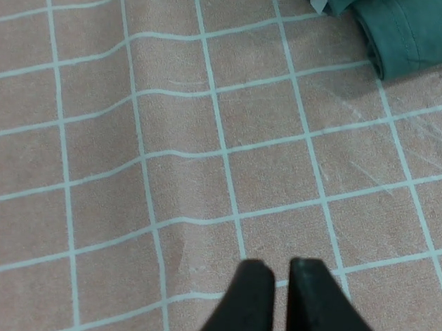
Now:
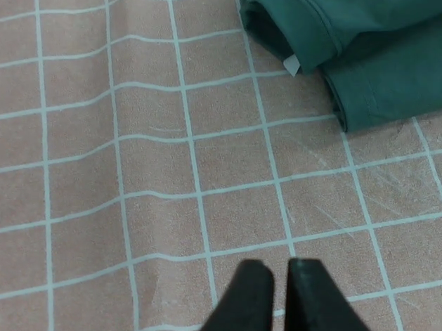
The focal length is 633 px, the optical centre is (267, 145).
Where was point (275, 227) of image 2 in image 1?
[307, 185]
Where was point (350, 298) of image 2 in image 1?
[390, 260]
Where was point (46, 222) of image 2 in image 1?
[65, 185]
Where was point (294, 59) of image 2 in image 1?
out of view
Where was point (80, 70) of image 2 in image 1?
[93, 20]
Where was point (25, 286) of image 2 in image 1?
[46, 253]
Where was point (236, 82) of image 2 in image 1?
[260, 28]
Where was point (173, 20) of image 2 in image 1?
out of view
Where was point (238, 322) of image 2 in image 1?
on the gripper
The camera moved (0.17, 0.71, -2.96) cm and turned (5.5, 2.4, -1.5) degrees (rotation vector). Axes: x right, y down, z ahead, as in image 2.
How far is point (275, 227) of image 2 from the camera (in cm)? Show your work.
In image 1: (307, 185)
Lens distortion: small
With the camera's turn undone = (307, 185) rotated by (-5.5, -2.4, 1.5) degrees = (279, 247)
Disparity in y = 247 − 227 = 20 px
Pixels from centre = 247 − 145 = 102 px
Depth = (focal length × move down − pixels from centre × move ahead) / disparity = (633 × 0.71 − 102 × (-2.96)) / 20 = (449.43 − (-301.92)) / 20 = 751.35 / 20 = 37.6 cm
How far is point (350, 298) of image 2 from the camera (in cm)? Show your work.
In image 1: (390, 260)
Lens distortion: small
With the camera's turn undone = (390, 260) rotated by (-5.5, -2.4, 1.5) degrees = (361, 326)
Disparity in y = 326 − 298 = 28 px
Pixels from centre = 326 − 145 = 181 px
Depth = (focal length × move down − pixels from centre × move ahead) / disparity = (633 × 0.71 − 181 × (-2.96)) / 28 = (449.43 − (-535.76)) / 28 = 985.19 / 28 = 35.2 cm
